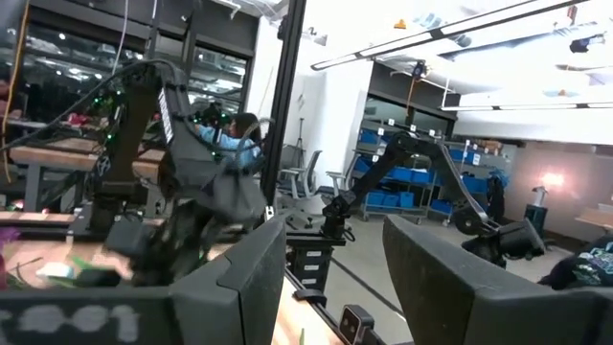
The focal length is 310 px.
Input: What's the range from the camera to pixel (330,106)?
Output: 176.4 in
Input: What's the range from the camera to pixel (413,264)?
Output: 3.2 in
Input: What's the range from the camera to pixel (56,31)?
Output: 142.3 in
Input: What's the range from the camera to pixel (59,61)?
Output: 143.3 in
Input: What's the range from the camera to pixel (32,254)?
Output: 22.3 in
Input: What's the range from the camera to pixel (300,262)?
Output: 35.4 in
